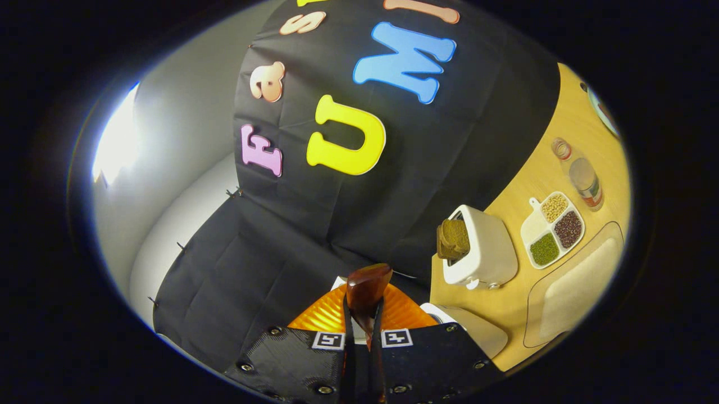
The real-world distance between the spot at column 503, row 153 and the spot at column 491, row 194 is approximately 19.6 centimeters.
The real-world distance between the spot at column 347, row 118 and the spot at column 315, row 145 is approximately 18.7 centimeters.
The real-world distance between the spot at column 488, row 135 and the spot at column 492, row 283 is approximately 50.3 centimeters.
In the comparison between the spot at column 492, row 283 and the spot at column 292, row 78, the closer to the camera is the spot at column 492, row 283.
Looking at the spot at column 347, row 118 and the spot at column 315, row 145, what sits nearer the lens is the spot at column 347, row 118.
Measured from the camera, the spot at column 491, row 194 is 56.7 centimeters away.
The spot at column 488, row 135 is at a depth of 43.8 centimeters.
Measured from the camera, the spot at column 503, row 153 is 44.8 centimeters away.
